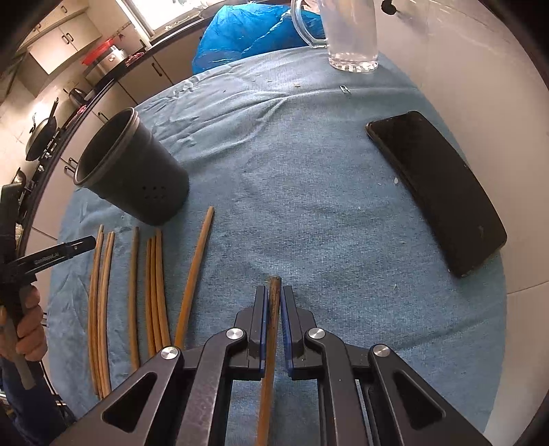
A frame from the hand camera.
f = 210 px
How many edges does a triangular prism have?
A triangular prism has nine edges.

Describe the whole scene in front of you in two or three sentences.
A table covered with a blue-grey cloth holds several thin wooden sticks, a dark cup, a flat black phone-like object and a clear pitcher. Your two dark gripper fingers reach in from the bottom, with a wooden stick between them. Kitchen cabinets and a counter are visible in the background at the upper left, and part of a person's hand is at the left edge.

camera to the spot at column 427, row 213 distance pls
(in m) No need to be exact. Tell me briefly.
Looks like 0.13 m.

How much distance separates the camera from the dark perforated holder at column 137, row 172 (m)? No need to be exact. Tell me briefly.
That's 0.14 m.

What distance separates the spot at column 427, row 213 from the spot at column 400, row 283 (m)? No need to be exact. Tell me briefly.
I'd say 0.06 m.

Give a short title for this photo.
Gripping wooden sticks on a blue cloth

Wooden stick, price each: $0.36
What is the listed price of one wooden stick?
$0.36

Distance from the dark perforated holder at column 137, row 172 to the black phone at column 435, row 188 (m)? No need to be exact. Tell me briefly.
Somewhere around 0.24 m.

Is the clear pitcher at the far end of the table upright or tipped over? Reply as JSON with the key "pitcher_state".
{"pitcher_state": "upright"}

